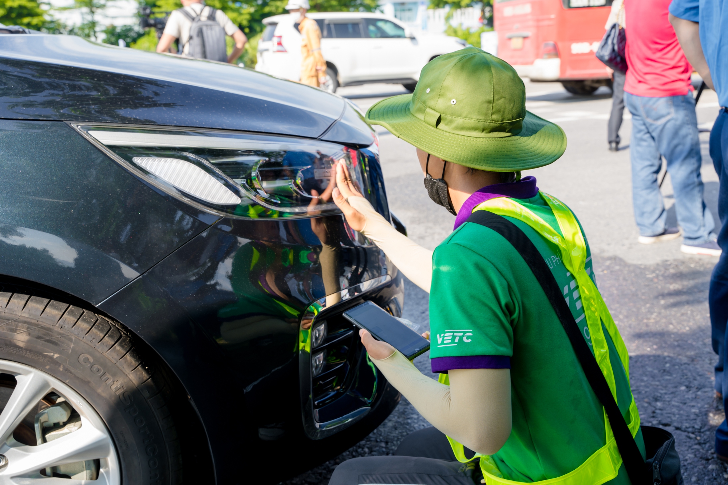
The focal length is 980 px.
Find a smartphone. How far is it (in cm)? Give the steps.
Location: (387, 329)
Opposite edges: (351, 309), (426, 351)
Size in pixels = √((426 - 351)² + (351 - 309)²) = 86 px
Real size ≈ 17.0 cm
Distance = focal length · real size / size in pixels = 980 · 17.0 / 86 = 193.7 cm
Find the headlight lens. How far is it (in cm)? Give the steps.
Location: (235, 168)
Opposite edges: (73, 124), (370, 190)
Size in pixels = √((370 - 73)² + (190 - 124)²) = 304 px
Real size ≈ 60.5 cm
Distance = focal length · real size / size in pixels = 980 · 60.5 / 304 = 195.0 cm
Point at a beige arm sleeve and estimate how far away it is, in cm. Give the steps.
Location: (457, 400)
Opposite edges: (370, 357), (509, 425)
Size in pixels = √((509 - 370)² + (425 - 357)²) = 155 px
Real size ≈ 24.5 cm
Distance = focal length · real size / size in pixels = 980 · 24.5 / 155 = 154.9 cm
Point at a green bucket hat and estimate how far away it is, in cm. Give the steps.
Location: (471, 116)
Opposite edges: (379, 101), (565, 140)
Size in pixels = √((565 - 379)² + (140 - 101)²) = 190 px
Real size ≈ 32.6 cm
Distance = focal length · real size / size in pixels = 980 · 32.6 / 190 = 168.1 cm
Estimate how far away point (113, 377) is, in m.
1.837
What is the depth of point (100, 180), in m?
1.822
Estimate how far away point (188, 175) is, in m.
1.890
